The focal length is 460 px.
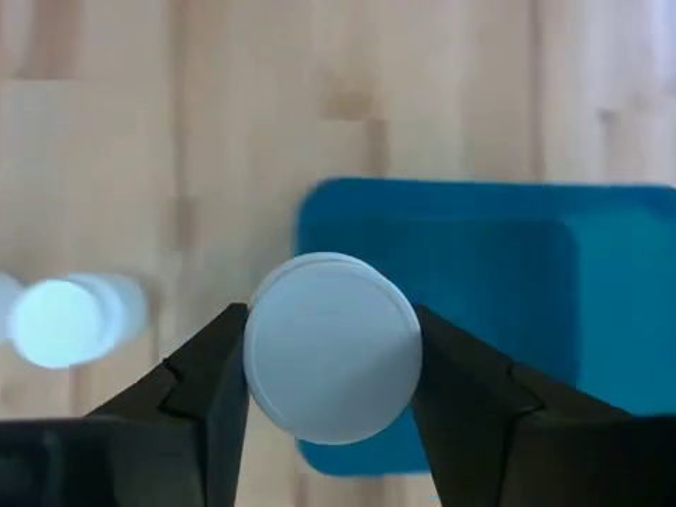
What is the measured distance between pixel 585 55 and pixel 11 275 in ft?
1.20

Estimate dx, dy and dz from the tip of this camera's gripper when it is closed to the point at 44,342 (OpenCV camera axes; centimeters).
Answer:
(-11.8, 1.9, 6.4)

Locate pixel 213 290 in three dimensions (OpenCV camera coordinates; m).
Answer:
(-0.071, 0.021, 0.255)

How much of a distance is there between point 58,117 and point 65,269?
0.09 meters

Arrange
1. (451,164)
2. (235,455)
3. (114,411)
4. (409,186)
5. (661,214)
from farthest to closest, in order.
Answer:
(451,164) > (661,214) > (409,186) > (235,455) > (114,411)

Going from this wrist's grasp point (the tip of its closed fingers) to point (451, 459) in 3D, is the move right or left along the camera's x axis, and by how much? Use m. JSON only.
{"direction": "right", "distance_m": 0.019}

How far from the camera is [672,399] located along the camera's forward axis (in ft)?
0.78

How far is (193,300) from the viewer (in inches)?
9.97

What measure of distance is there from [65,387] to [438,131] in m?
0.26

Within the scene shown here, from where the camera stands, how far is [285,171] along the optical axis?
26.4 cm

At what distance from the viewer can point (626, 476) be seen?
4.5 cm

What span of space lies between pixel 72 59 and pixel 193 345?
0.793 ft

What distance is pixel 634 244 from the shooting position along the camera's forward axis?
260mm

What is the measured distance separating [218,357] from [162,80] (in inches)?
8.91

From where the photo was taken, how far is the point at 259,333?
9.0cm

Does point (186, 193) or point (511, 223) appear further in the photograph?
point (511, 223)

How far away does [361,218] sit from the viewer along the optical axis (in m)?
0.27

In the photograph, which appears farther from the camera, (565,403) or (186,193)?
(186,193)

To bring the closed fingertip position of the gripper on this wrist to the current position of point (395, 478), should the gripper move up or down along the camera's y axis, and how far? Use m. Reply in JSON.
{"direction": "down", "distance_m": 0.113}

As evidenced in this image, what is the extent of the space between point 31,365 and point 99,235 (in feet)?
0.26

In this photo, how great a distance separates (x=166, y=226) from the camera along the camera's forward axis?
25.2cm

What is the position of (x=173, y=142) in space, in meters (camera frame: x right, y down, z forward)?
(-0.094, -0.063, 0.253)

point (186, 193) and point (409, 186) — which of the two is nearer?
point (409, 186)

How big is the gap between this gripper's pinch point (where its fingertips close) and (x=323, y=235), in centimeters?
15.9

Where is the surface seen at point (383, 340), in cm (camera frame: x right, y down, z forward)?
(0.9, 1.7, 9.3)

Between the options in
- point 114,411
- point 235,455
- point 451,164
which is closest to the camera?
point 114,411

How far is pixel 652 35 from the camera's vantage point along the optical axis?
307 mm
